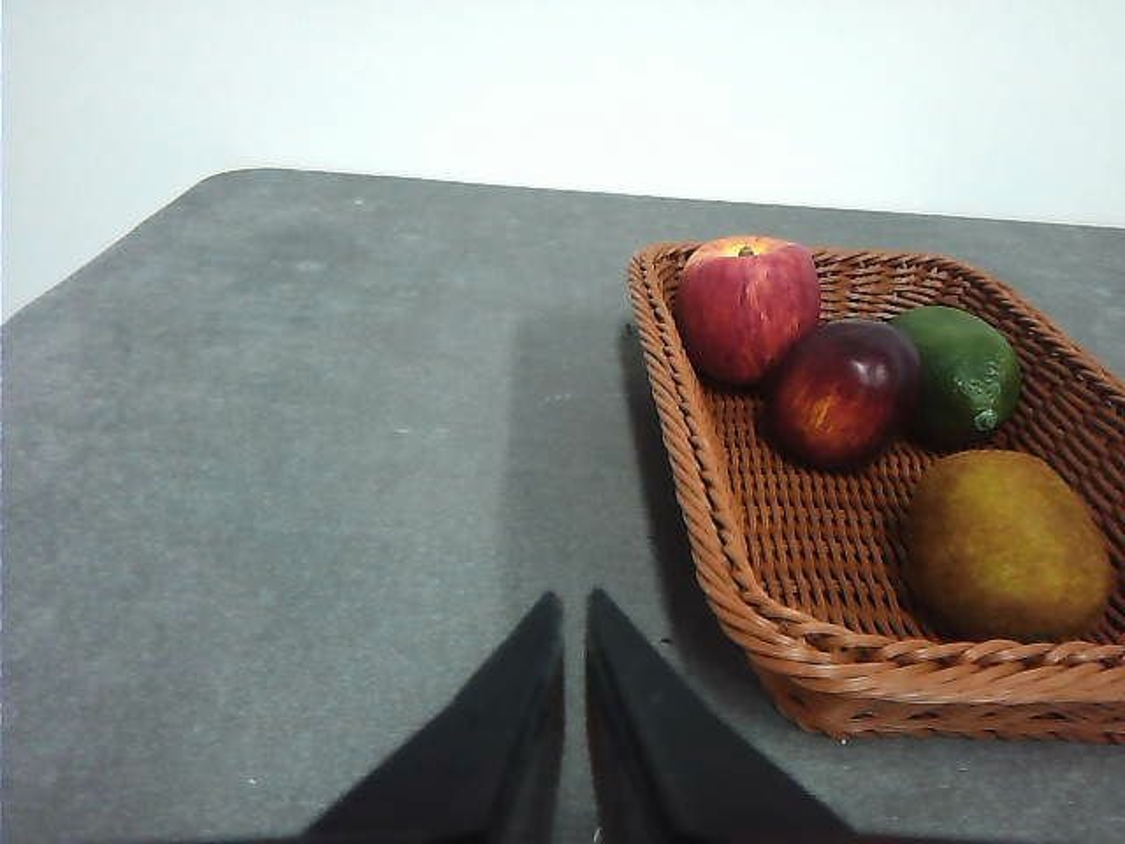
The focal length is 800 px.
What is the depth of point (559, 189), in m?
0.707
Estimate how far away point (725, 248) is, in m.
0.388
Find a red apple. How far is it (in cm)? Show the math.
Position in the image: (747, 308)
Opposite edges: (747, 238), (747, 384)
Size in pixels = 384 - 238 = 146 px
True size ≈ 7.0 cm
Distance from the camera = focal length * true size / size in pixels = 800 * 7.0 / 146 = 38.4 cm
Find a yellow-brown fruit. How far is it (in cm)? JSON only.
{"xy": [1006, 545], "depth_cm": 24.9}
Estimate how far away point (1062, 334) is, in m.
0.364
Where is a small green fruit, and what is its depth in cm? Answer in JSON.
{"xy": [958, 371], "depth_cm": 34.3}
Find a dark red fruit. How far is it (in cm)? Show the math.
Position in the image: (839, 391)
Opposite edges: (786, 452), (904, 334)
Size in pixels = sqrt((904 - 786)^2 + (452 - 334)^2) = 167 px
True size ≈ 6.9 cm
Distance from the camera = focal length * true size / size in pixels = 800 * 6.9 / 167 = 33.1 cm
